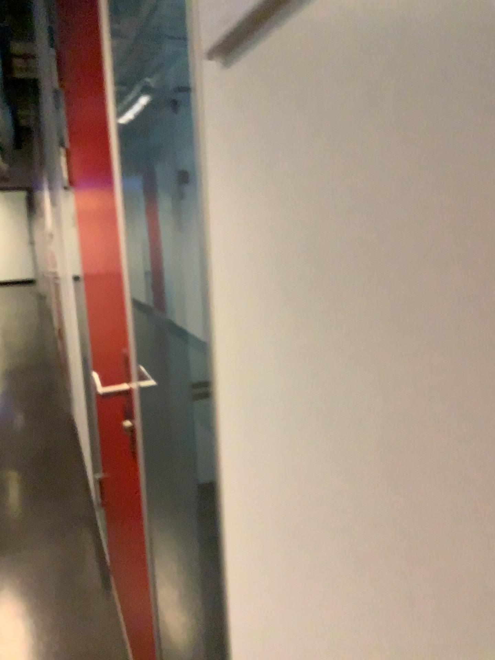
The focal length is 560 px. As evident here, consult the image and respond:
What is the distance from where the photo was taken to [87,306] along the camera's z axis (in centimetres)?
134

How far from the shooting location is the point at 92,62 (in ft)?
3.29

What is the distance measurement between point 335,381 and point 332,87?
0.16 metres

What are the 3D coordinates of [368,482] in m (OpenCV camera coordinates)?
(0.06, 0.08, 0.29)

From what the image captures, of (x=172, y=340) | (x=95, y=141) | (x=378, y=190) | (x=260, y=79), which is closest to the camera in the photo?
(x=378, y=190)

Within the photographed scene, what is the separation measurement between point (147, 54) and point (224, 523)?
2.39 feet

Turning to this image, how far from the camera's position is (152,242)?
95 cm

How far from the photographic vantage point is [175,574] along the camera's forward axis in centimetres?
105

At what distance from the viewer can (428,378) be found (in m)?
0.23

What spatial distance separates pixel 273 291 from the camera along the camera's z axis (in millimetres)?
391

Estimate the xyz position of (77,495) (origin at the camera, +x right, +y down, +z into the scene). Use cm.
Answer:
(-88, 89, 288)

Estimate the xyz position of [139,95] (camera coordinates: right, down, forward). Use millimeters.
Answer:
(-176, -373, 912)

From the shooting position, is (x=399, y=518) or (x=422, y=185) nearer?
(x=422, y=185)

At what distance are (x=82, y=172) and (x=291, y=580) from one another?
950mm

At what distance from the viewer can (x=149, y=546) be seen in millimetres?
1082

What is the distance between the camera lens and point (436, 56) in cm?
21

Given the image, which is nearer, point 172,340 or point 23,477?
point 172,340

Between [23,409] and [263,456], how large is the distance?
13.3 ft

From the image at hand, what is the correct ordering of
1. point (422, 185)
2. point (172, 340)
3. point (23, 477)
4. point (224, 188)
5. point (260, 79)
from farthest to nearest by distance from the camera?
point (23, 477), point (172, 340), point (224, 188), point (260, 79), point (422, 185)

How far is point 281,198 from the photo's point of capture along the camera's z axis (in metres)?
0.37

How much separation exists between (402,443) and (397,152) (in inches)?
5.2

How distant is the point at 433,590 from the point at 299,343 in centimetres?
16

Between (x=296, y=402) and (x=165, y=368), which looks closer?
(x=296, y=402)
